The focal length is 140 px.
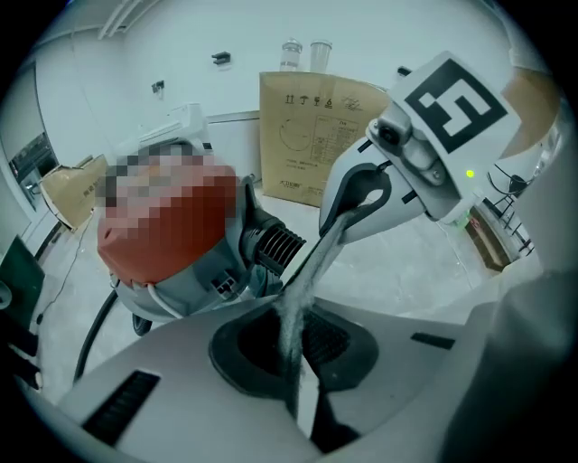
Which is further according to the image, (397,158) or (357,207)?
(357,207)

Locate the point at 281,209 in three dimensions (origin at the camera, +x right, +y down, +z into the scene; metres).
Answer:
(-0.036, -0.115, 0.781)

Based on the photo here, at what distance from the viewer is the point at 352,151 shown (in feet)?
0.387

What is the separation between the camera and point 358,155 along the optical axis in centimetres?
11.4

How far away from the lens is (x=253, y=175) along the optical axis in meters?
0.883

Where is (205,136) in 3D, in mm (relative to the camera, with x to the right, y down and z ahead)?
(-1088, -1237, 1441)

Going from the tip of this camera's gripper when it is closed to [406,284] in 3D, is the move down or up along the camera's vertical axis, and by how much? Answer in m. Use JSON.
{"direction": "down", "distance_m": 0.208}

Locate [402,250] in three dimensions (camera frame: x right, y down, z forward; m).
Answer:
(0.634, 0.120, 0.620)

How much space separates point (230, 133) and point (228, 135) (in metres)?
0.015

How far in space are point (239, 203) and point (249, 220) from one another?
0.021 m

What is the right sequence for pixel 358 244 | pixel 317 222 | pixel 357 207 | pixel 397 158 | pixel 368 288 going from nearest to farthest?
pixel 397 158 → pixel 357 207 → pixel 368 288 → pixel 358 244 → pixel 317 222

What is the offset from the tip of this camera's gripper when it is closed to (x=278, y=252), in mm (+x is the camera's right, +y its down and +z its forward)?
(-17, -31, 21)

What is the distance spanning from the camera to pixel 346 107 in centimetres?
39.6

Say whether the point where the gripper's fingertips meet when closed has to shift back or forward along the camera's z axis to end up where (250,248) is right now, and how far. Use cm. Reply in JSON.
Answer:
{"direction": "forward", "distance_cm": 2.6}

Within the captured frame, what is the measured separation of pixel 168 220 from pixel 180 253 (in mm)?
34

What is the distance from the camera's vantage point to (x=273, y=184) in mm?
767

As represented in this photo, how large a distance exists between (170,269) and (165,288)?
0.081 ft

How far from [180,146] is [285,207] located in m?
0.669

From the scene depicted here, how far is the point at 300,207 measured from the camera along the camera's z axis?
0.795m

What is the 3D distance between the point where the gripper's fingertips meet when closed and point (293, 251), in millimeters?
37

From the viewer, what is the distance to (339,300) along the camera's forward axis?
0.469 m

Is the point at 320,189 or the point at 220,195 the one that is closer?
the point at 220,195

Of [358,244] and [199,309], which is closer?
[199,309]

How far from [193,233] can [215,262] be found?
0.150 ft

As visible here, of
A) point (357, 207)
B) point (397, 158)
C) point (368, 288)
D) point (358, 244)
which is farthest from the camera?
point (358, 244)

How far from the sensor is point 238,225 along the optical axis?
0.135 meters

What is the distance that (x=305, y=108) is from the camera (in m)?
0.444
